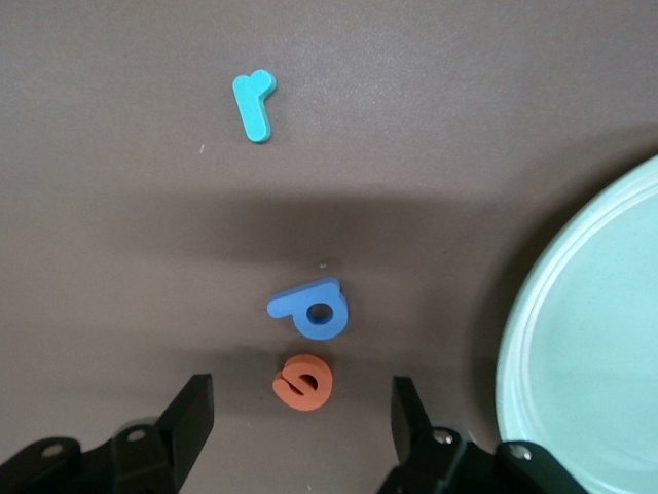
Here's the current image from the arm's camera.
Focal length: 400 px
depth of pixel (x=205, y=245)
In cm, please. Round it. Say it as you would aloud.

Eighteen centimetres.

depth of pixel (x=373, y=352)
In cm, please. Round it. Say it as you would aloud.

Nineteen centimetres.

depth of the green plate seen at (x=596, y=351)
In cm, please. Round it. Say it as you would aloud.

Seventeen centimetres.

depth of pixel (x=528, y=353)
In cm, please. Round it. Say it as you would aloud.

Seventeen centimetres.

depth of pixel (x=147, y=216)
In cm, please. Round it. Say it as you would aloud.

Eighteen centimetres.

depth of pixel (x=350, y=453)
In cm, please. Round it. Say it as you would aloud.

Twenty centimetres.

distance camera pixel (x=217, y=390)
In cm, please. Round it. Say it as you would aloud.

Twenty centimetres.

